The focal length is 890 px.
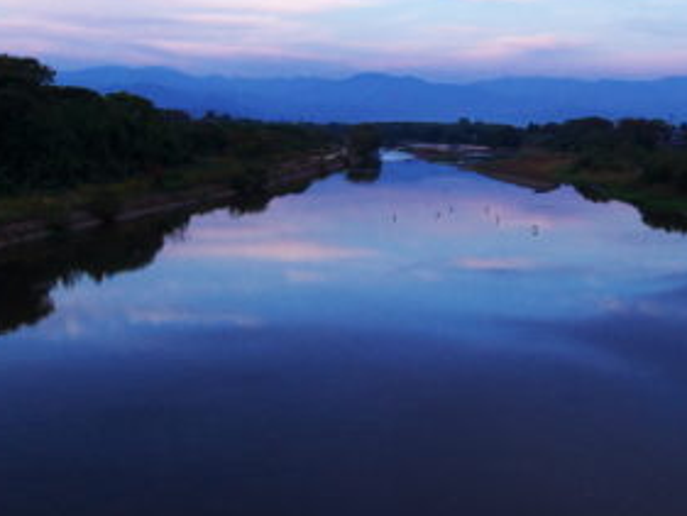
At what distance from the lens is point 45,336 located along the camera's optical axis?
19041 mm

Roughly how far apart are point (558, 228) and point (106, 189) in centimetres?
2109

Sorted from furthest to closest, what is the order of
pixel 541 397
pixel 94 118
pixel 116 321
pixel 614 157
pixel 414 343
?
pixel 614 157
pixel 94 118
pixel 116 321
pixel 414 343
pixel 541 397

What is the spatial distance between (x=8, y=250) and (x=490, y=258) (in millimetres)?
16230

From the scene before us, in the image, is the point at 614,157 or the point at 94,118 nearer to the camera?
the point at 94,118

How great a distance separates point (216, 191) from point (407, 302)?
36.1m

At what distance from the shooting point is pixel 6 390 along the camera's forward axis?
15.2 meters

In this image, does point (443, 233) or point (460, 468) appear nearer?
point (460, 468)

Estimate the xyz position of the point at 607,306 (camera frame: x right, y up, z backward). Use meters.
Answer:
(6.22, -1.12, -20.43)

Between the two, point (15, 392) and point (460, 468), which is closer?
point (460, 468)

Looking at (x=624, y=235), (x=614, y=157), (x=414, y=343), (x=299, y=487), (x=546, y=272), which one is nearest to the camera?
(x=299, y=487)

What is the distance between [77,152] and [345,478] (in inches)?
1510

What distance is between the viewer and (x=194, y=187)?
174 ft

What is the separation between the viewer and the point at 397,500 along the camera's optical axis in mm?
10049

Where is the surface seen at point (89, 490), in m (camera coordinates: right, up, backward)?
(-2.74, -2.51, -10.68)

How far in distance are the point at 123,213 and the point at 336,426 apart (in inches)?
1242

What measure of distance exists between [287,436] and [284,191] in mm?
48679

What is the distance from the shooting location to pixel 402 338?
57.5 feet

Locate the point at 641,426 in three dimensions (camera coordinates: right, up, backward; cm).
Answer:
(413, -229, -1213)

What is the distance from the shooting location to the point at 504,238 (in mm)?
33601

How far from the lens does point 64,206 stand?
124 ft

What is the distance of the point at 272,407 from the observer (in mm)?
13459

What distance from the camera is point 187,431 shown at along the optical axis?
12564 mm
